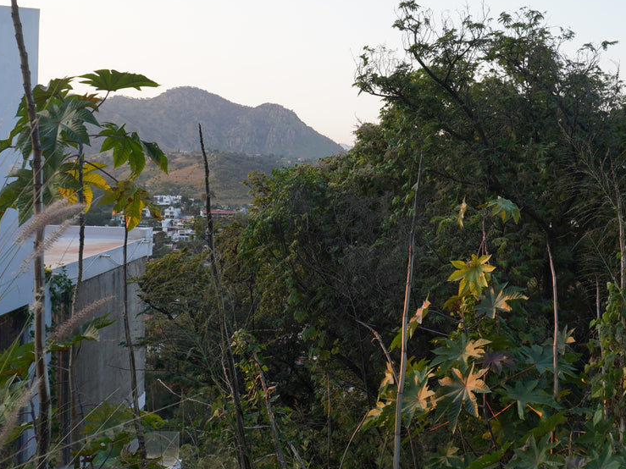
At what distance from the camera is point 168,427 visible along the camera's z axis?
3.09m

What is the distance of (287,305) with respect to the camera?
6.77 m

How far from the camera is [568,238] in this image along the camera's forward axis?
605 cm

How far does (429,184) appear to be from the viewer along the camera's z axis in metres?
6.01

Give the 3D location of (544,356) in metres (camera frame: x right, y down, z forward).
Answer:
(0.55, 0.29, 1.54)

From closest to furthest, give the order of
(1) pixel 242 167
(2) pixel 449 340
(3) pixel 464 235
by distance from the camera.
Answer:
(2) pixel 449 340 → (3) pixel 464 235 → (1) pixel 242 167

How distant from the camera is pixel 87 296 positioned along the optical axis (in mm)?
8377

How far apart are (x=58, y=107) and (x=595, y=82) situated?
229 inches

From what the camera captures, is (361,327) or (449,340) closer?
(449,340)

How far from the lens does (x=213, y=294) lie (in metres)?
6.80

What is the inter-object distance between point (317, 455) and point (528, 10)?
4.44 meters

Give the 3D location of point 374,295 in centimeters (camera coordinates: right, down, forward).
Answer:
(57, 54, 600)

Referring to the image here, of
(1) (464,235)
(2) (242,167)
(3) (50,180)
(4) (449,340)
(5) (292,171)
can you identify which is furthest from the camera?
(2) (242,167)

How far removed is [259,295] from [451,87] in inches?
116

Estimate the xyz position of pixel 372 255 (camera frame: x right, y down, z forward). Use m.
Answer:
(0.55, 0.18, 6.07)

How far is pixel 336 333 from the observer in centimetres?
665

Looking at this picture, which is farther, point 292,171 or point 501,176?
point 292,171

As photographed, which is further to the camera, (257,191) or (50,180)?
(257,191)

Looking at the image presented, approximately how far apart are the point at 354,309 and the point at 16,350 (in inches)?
187

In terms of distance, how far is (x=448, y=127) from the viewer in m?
6.05

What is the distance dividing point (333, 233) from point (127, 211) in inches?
202

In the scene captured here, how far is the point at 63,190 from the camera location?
1.44 m

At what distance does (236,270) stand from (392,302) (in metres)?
2.82
